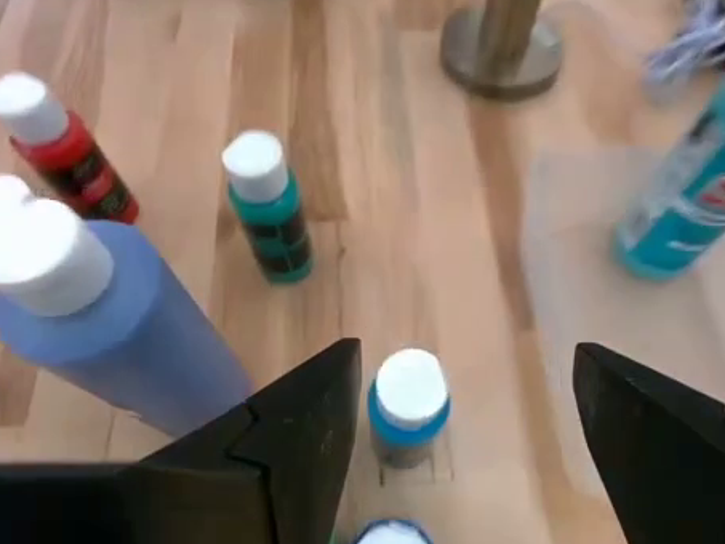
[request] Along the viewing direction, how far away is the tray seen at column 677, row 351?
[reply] 0.289 metres
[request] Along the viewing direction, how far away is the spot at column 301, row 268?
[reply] 0.311 metres
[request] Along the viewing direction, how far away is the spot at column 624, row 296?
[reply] 0.308 metres
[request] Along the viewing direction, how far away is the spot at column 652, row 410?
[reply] 0.072 metres
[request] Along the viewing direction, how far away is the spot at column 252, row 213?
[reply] 0.260 metres
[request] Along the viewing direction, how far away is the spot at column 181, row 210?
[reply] 0.348 metres
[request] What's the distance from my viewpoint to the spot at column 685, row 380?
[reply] 0.281 metres
